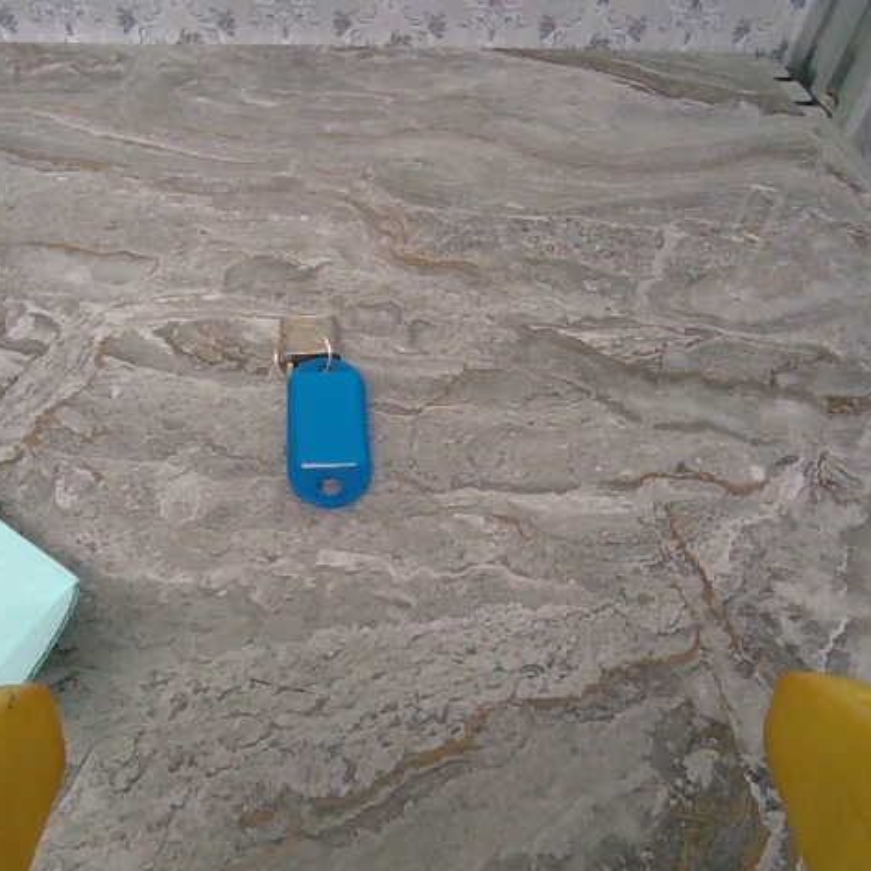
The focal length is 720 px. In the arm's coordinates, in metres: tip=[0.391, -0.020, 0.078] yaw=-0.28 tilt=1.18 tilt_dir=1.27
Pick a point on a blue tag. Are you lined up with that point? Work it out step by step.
Blue tag: at (327, 451)
Spot straight below the gripper: (401, 838)
Gap right in the image ≈ -0.019 m
Gap up in the image ≈ 0.089 m
Image right, in the arm's axes = (cos(yaw), sin(yaw)) = (cos(-0.28), sin(-0.28)) = (0.961, -0.276)
Image up, in the arm's axes = (-sin(yaw), cos(yaw)) = (0.276, 0.961)
Move = gap right × image right + gap up × image up = -0.019 × (0.961, -0.276) + 0.089 × (0.276, 0.961) = (0.006, 0.091) m
New position = tip + move = (0.391, -0.020) + (0.006, 0.091) = (0.397, 0.071) m
Length of the move = √(0.006² + 0.091²) = 0.091 m
Lined up (within 0.02 m)? 0.091 ≥ 0.02, so no
